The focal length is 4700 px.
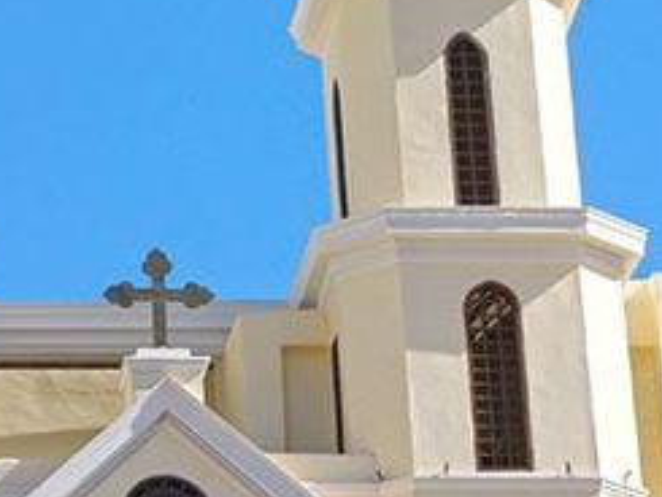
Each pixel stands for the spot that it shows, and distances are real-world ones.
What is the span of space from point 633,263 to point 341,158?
120 inches

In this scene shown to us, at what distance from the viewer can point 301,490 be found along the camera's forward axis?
42.2 metres

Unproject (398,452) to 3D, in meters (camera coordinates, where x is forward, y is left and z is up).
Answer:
(42.87, -0.61, -1.86)

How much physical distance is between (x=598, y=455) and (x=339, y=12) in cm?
522

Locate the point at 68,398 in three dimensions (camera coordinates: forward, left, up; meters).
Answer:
(45.72, 2.55, -1.46)

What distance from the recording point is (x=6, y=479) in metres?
42.6

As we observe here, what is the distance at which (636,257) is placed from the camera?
145 ft

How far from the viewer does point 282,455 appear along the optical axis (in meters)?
43.3

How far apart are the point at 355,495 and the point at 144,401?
213 centimetres

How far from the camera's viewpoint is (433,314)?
43160 millimetres

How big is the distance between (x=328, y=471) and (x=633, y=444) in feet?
9.46

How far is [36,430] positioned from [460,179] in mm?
4809

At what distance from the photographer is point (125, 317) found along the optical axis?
150 feet

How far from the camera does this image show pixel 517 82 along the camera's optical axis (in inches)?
1740

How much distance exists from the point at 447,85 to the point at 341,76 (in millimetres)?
1217

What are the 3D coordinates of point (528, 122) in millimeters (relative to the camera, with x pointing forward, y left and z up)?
(44110, -1850, 1179)

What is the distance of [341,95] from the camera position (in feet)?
147

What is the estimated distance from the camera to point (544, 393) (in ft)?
141
